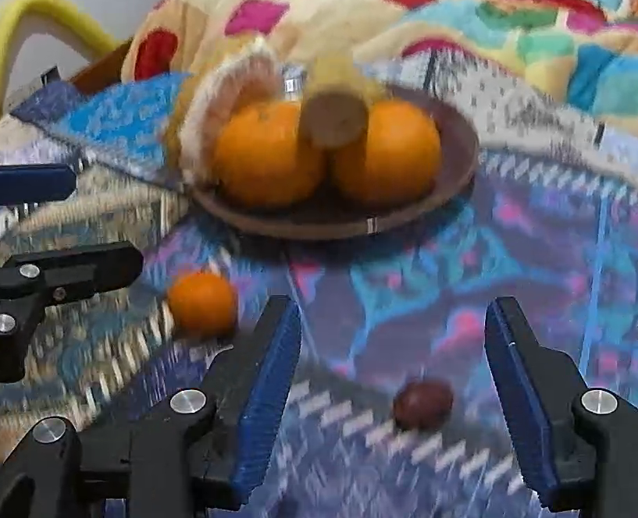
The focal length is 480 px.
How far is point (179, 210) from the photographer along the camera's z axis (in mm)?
307

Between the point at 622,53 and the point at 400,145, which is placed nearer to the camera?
the point at 400,145

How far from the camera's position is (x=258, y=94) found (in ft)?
1.002

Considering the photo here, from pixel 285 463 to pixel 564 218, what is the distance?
0.211 meters

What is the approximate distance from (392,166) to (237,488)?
203 mm

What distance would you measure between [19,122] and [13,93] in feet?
2.398

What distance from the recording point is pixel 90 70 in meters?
0.732

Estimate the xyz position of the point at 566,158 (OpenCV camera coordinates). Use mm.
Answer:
(169, -66, 296)

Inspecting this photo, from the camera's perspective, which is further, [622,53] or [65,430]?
[622,53]

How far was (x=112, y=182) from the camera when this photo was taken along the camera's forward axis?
34.0 cm

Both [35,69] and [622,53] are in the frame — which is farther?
[35,69]

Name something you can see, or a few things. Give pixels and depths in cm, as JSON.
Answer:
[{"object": "small dark red fruit", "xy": [423, 404], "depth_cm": 18.6}, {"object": "small orange", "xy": [202, 303], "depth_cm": 21.7}]

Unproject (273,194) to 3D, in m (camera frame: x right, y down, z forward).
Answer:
(-0.025, -0.034, 0.261)

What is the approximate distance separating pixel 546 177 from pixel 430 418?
0.626 ft

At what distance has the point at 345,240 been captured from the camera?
0.273 meters

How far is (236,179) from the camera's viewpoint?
0.860 feet

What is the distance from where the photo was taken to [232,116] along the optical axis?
0.291 m

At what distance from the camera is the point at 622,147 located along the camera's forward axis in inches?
16.95
